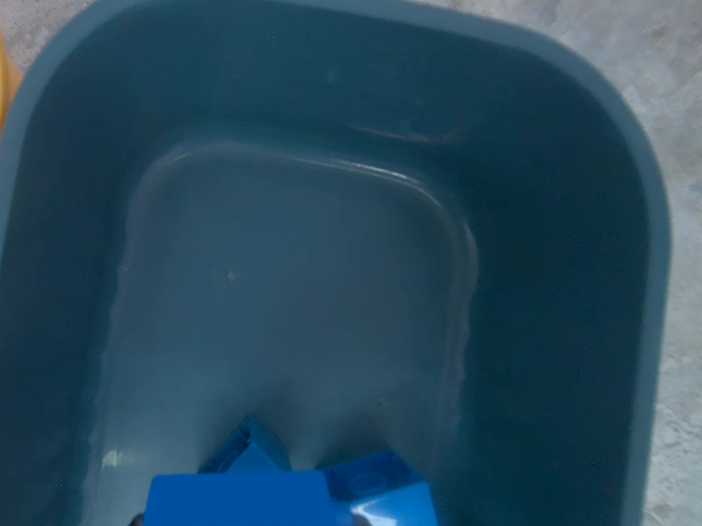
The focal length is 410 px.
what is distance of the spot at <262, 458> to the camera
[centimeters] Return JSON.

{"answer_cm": 12.2}

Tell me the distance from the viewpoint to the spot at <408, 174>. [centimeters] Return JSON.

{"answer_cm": 17.0}

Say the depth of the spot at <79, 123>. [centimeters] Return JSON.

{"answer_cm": 10.3}

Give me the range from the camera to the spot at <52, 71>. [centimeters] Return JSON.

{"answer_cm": 8.8}

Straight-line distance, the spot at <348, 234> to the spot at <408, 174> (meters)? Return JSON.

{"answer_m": 0.031}

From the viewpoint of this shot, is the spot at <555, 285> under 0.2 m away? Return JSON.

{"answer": true}

